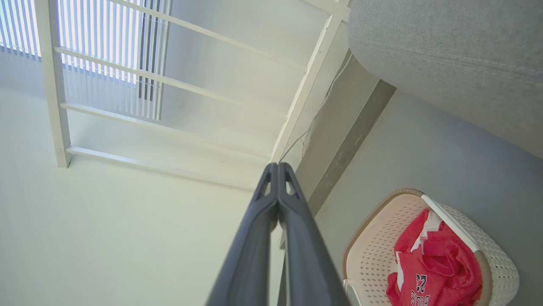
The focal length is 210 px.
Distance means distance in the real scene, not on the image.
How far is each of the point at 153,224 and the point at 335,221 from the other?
2.452ft

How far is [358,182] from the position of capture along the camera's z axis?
27.71 inches

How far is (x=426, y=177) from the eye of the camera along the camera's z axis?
1.587 feet

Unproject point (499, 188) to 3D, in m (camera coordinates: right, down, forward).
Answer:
(0.394, 0.063, 0.346)

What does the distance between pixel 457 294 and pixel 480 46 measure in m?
0.35

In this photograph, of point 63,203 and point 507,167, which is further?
point 63,203

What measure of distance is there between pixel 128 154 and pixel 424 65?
41.15 inches

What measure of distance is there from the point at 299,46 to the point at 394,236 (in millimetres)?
767

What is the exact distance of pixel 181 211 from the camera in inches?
35.94

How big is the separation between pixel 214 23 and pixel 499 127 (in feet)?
2.92

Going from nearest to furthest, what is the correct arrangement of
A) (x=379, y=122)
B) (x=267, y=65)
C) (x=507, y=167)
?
1. (x=507, y=167)
2. (x=379, y=122)
3. (x=267, y=65)

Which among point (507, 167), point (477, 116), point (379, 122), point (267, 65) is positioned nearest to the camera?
point (477, 116)

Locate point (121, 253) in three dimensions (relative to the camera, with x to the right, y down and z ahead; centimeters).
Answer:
(-60.4, 40.2, 81.2)

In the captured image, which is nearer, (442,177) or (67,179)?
(442,177)

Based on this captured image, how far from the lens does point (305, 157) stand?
3.270 ft

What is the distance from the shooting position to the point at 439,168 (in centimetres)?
45.9

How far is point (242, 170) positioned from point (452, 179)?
80.0 cm

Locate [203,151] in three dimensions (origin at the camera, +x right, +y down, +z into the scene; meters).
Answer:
(-0.328, -0.003, 0.993)

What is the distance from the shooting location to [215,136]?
1.07m

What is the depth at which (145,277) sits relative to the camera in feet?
2.69

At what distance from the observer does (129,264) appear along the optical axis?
0.81 m

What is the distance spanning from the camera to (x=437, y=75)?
0.20 meters

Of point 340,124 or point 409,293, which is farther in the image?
point 340,124
